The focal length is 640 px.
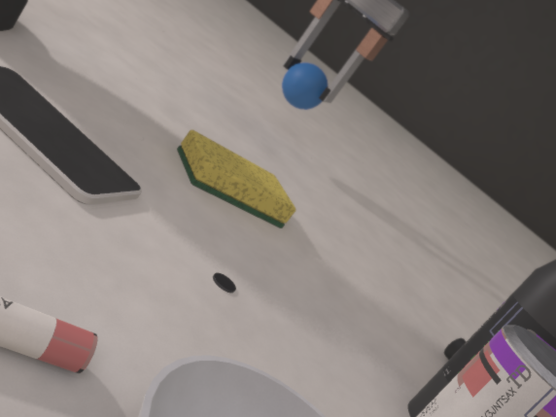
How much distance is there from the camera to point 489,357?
0.372 meters

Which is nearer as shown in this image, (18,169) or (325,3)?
(18,169)

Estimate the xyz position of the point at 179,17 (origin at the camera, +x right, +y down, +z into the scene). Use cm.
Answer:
(-21.2, -41.3, 137.7)

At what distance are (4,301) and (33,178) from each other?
15.5 cm

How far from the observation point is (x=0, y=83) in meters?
0.464

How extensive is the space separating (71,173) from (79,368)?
0.178 m

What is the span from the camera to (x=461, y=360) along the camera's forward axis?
0.449 meters

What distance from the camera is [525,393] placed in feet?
1.140

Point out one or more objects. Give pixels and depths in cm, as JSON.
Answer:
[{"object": "sponge", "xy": [234, 179], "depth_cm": 58.0}, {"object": "coin", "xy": [224, 283], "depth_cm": 44.3}, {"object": "ball", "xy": [304, 86], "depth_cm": 88.7}, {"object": "phone", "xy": [52, 139], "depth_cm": 44.1}]

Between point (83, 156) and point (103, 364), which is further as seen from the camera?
point (83, 156)

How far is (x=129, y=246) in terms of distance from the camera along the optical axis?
0.405 meters

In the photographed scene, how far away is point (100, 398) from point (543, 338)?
28.7cm

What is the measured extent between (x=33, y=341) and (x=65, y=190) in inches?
6.53

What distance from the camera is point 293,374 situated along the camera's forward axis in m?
0.403

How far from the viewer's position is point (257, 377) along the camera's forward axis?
29.6 cm

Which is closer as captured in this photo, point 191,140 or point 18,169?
point 18,169

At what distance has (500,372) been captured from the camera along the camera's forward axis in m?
0.360

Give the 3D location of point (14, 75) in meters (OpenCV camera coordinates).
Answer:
(-0.203, -0.102, 0.493)
